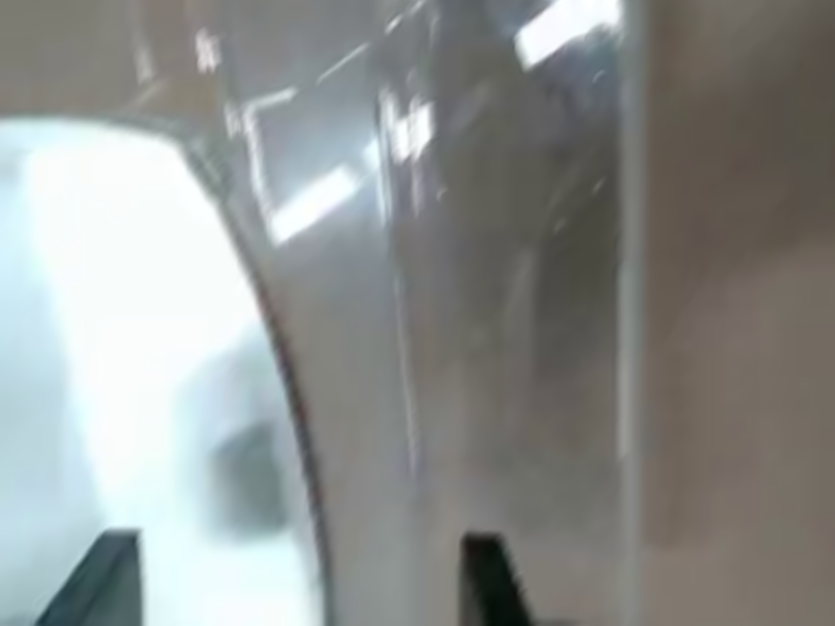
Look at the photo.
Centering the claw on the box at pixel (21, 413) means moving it 7.5 centimetres to the left and 1.4 centimetres up.
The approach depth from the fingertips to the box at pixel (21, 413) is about 5.6 centimetres.
